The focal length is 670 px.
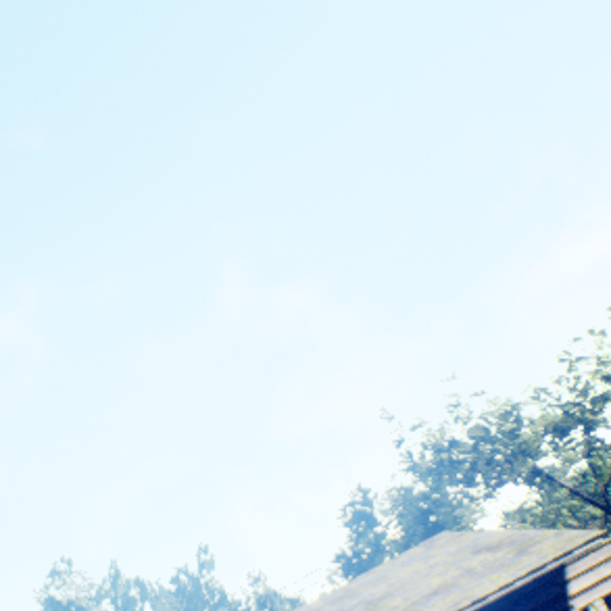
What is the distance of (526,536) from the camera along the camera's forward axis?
42.7 feet

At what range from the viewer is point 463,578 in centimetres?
1203

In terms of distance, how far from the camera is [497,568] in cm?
1175

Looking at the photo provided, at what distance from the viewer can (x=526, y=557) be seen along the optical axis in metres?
11.6

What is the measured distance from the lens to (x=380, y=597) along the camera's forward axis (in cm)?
1347

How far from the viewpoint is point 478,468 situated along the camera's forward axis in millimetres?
54242

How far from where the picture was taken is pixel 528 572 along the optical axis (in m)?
10.8
